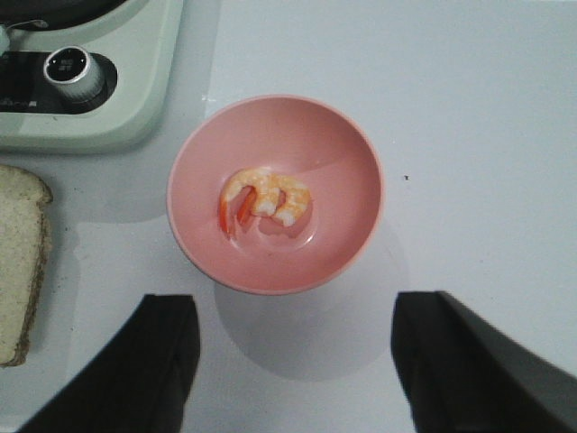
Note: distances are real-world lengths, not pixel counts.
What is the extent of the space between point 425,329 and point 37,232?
287mm

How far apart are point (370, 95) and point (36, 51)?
0.254 m

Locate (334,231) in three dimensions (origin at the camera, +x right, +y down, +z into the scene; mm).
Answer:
(33, 17, 306)

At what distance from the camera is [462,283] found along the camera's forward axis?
11.93 inches

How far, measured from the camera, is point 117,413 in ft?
0.242

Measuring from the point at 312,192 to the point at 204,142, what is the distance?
85mm

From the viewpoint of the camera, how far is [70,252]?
1.084 ft

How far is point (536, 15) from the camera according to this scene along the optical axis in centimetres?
38.5

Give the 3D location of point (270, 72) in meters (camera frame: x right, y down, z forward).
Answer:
(-0.014, -0.114, 0.380)

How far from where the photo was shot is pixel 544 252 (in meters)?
0.307

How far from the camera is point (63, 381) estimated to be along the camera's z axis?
0.973 feet

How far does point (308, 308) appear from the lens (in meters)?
0.304

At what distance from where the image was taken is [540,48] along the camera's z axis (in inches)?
14.63

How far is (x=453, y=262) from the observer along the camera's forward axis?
309 mm

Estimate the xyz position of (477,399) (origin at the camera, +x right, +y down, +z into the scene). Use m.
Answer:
(0.033, 0.034, 0.078)

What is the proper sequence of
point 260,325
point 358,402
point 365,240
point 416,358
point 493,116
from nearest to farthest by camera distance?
1. point 416,358
2. point 365,240
3. point 358,402
4. point 260,325
5. point 493,116

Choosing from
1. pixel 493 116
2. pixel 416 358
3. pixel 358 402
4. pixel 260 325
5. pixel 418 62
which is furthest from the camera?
pixel 418 62

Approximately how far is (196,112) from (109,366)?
1.006ft

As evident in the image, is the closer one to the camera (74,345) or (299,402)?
(299,402)

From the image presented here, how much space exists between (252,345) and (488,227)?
0.603 ft

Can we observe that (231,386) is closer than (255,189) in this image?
Yes

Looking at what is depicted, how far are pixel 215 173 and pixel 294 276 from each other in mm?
93

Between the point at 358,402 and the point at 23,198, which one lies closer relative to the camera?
the point at 358,402
